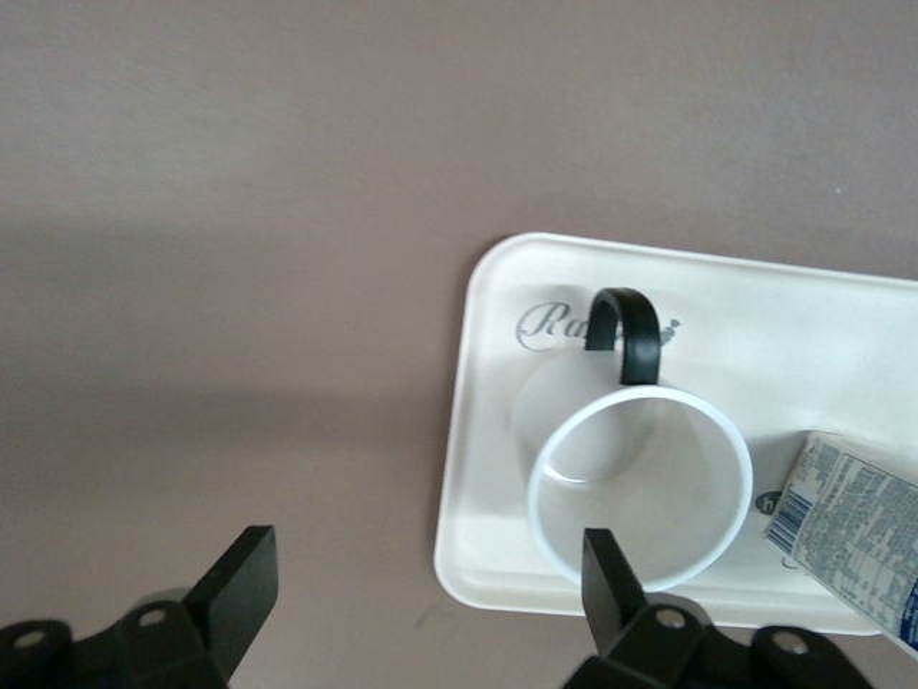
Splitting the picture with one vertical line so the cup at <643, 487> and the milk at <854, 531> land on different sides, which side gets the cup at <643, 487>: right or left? Left
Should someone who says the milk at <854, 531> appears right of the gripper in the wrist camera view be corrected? No
